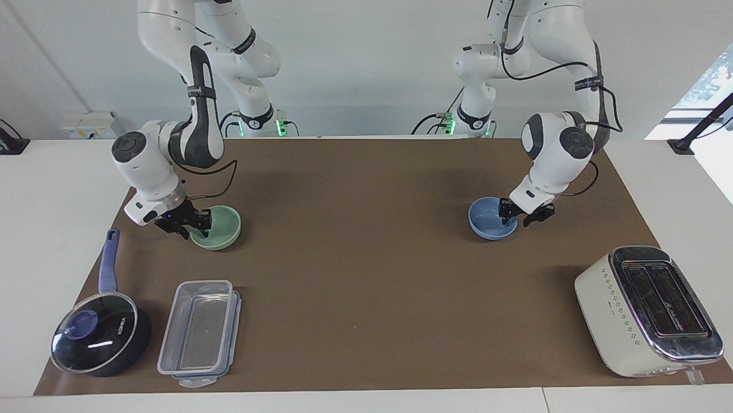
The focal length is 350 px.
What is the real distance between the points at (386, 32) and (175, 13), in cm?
105.2
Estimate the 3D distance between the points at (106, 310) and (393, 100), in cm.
153.0
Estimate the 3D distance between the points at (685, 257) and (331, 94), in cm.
155.7
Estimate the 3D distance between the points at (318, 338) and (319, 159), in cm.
58.9
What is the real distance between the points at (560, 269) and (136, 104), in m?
2.052
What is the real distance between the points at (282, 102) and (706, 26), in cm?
202.9
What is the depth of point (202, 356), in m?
0.820
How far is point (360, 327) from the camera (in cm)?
86.6
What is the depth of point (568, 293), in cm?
92.7
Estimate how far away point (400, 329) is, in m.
0.866
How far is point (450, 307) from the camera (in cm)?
90.1
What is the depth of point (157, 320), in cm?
86.5
